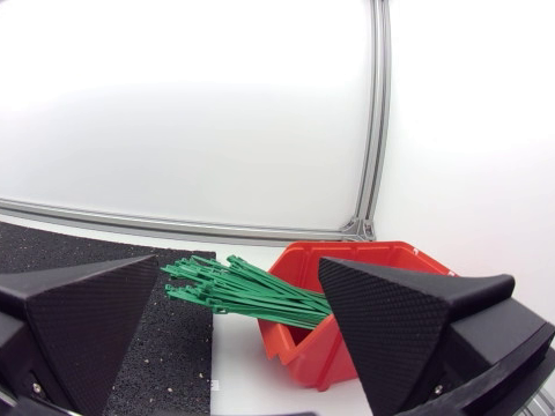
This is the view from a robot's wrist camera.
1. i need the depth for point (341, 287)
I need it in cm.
8.9 centimetres
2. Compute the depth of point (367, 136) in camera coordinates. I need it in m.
0.636 metres
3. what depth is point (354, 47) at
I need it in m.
0.572 metres
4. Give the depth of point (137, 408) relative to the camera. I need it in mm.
160 millimetres
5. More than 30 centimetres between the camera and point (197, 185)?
yes
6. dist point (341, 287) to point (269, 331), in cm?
19.1 centimetres
